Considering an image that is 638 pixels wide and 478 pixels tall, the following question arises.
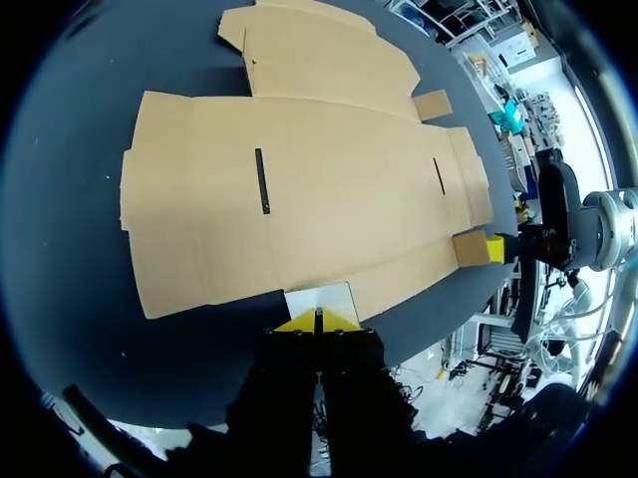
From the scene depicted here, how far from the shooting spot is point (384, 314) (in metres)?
0.15

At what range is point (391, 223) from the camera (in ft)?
0.53

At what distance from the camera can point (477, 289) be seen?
230mm

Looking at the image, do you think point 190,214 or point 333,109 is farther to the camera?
point 333,109

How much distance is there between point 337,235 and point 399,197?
0.07 metres

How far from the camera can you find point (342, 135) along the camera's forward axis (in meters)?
0.15

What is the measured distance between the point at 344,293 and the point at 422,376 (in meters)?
1.79

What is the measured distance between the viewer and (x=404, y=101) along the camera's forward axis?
19.5cm

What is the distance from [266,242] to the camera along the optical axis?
0.394 feet

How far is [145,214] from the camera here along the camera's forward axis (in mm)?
89

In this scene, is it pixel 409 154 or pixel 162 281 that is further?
pixel 409 154

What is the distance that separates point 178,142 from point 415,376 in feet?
5.92

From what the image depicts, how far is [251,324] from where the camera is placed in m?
0.11

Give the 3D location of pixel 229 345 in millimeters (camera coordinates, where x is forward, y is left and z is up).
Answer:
(105, 54, -66)

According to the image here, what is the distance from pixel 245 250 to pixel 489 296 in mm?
369

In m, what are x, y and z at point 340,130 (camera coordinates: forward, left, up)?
(0.151, -0.015, 0.081)

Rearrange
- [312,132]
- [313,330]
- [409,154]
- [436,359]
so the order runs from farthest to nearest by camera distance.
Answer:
1. [436,359]
2. [409,154]
3. [312,132]
4. [313,330]

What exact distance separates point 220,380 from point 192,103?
184 mm

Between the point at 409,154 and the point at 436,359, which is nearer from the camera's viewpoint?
the point at 409,154

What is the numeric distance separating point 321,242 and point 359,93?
0.485ft

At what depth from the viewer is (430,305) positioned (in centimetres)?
17.8

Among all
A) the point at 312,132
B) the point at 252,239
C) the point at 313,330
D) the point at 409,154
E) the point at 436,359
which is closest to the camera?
the point at 313,330

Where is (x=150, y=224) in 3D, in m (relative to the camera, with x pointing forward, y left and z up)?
(0.091, 0.097, 0.005)
